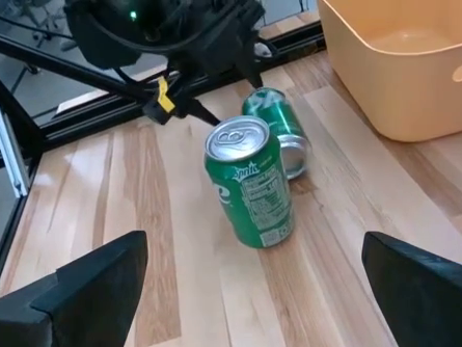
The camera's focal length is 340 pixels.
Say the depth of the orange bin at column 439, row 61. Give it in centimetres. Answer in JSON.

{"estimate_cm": 28.8}

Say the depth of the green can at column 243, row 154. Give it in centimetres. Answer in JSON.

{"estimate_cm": 25.9}

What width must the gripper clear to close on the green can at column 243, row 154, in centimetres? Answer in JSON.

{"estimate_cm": 5.8}

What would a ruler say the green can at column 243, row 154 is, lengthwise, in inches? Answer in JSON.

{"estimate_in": 5.0}

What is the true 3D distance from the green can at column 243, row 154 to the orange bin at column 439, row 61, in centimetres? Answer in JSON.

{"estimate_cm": 19.1}

